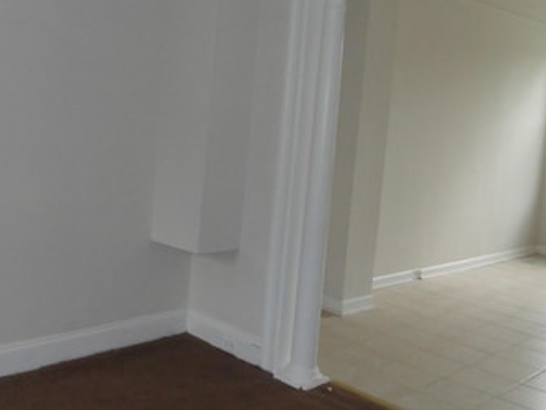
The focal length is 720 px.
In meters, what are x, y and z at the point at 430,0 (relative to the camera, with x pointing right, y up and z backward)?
(1.22, 1.58, -5.51)

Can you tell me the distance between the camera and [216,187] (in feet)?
12.1

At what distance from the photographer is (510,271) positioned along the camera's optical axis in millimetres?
6581

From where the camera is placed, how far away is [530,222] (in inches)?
290

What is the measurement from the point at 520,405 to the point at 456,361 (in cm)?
57

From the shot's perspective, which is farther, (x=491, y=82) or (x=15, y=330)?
(x=491, y=82)

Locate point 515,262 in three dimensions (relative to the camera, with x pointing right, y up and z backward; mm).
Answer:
(2318, -537, -7013)

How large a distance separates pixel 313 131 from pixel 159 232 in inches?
39.5

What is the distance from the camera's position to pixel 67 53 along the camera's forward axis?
331 centimetres

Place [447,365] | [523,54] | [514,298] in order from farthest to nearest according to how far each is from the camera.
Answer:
[523,54]
[514,298]
[447,365]

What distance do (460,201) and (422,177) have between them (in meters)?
0.64

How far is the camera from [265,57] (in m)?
3.65

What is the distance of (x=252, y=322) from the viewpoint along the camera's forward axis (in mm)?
3850

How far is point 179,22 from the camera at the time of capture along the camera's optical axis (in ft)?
12.0

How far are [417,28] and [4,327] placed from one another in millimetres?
3668

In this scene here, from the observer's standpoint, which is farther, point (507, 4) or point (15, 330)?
point (507, 4)

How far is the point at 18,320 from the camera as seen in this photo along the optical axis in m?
3.40

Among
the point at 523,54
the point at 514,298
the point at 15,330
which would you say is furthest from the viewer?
the point at 523,54

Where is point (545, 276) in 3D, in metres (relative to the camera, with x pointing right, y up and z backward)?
(2.41, -0.63, -6.51)

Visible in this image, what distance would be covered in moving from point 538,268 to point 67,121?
4966mm

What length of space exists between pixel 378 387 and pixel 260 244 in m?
0.93

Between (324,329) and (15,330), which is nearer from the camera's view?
(15,330)

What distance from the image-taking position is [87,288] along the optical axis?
12.0 feet
